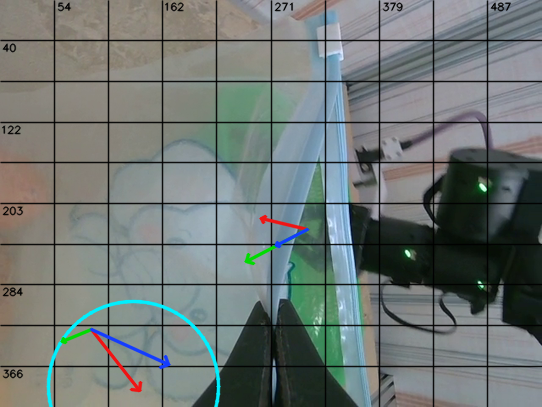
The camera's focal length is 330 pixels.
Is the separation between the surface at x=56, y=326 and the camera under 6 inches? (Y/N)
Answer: N
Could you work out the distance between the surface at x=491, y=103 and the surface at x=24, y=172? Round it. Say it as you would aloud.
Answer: thirty-two inches
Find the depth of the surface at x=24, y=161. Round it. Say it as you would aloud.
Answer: eleven inches
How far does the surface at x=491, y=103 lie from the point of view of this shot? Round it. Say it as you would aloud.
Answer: twenty-seven inches
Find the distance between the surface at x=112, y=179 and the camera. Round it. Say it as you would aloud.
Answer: thirteen inches
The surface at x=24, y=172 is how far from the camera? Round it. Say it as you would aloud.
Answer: eleven inches
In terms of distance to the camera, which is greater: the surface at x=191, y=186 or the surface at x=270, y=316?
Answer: the surface at x=191, y=186
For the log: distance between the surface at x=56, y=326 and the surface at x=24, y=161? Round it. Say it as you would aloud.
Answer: six inches
